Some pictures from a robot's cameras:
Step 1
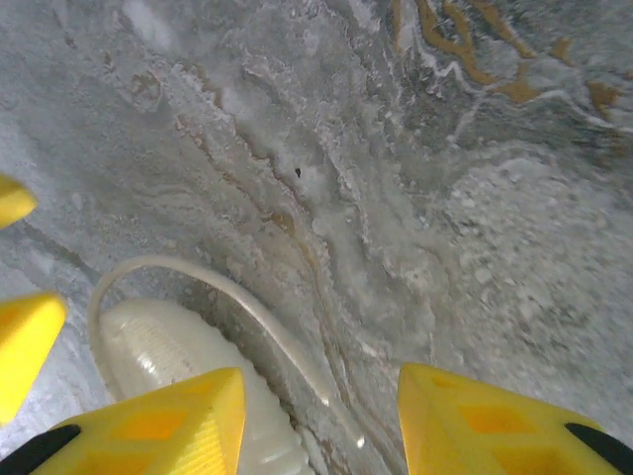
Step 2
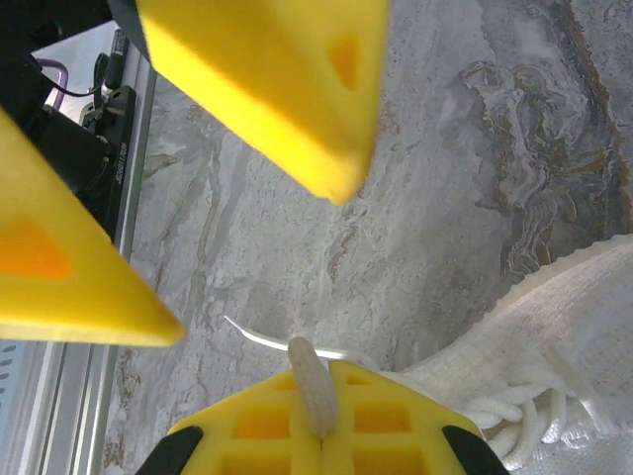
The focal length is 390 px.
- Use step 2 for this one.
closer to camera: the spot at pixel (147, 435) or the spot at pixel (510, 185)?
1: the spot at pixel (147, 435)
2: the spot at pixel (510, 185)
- 2
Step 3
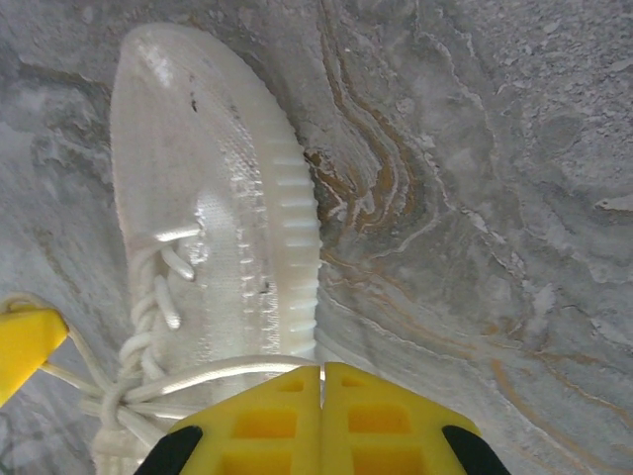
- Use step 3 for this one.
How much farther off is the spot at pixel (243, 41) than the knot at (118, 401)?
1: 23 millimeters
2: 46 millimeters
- 2
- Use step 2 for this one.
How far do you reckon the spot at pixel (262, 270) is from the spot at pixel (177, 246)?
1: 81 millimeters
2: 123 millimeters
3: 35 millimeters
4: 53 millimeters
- 1
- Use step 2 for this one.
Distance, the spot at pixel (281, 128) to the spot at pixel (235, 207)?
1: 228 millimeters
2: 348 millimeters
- 1
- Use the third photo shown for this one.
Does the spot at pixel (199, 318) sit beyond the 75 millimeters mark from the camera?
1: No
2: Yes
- 2
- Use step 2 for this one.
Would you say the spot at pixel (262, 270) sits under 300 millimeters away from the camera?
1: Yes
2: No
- 1
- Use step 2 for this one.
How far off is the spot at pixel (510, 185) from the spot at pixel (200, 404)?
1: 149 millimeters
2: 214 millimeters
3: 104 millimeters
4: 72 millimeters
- 2
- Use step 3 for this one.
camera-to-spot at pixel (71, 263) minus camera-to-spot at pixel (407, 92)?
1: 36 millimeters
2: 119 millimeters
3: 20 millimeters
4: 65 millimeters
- 2
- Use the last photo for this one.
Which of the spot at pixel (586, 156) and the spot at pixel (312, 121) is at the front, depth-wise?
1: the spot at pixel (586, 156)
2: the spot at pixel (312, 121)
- 1
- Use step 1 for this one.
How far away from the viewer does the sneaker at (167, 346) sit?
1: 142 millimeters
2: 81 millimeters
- 1
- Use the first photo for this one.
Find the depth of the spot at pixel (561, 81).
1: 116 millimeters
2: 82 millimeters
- 2
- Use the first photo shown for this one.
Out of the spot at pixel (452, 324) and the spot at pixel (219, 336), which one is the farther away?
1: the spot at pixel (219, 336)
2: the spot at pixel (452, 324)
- 1
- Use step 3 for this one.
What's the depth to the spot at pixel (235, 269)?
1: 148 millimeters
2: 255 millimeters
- 1
